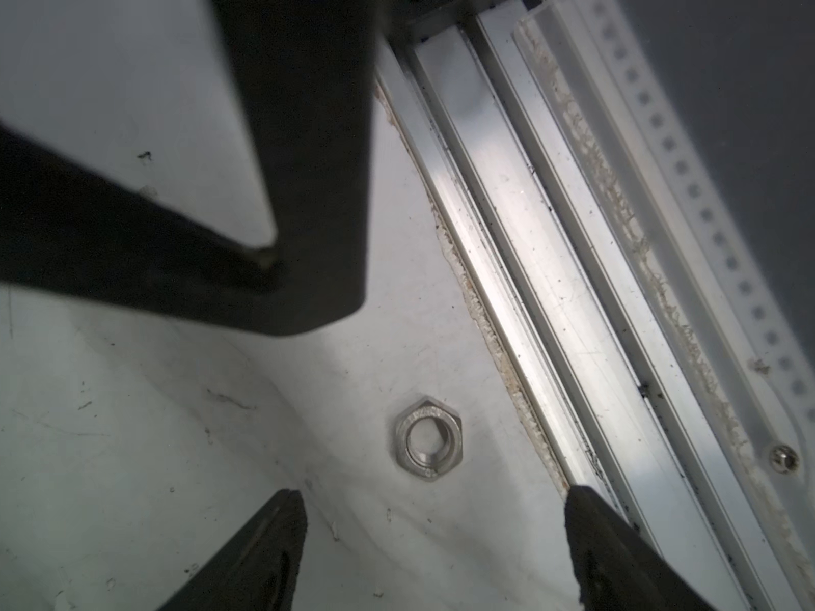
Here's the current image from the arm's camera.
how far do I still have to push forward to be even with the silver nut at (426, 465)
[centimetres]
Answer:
Roughly 2.8 centimetres.
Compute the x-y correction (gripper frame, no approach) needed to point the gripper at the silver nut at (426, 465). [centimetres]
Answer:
Right 0.3 centimetres, down 2.1 centimetres.
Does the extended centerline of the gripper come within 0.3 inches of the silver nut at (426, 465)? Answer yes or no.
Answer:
no
